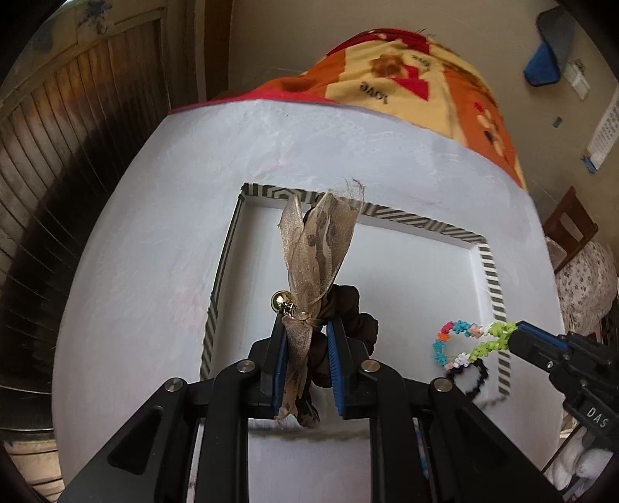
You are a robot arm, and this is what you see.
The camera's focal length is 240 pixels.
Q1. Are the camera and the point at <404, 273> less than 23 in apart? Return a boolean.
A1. True

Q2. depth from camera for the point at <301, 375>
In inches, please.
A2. 4.1 in.

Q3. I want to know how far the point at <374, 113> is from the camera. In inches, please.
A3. 11.8 in.

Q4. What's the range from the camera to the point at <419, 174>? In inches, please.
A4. 11.7 in.

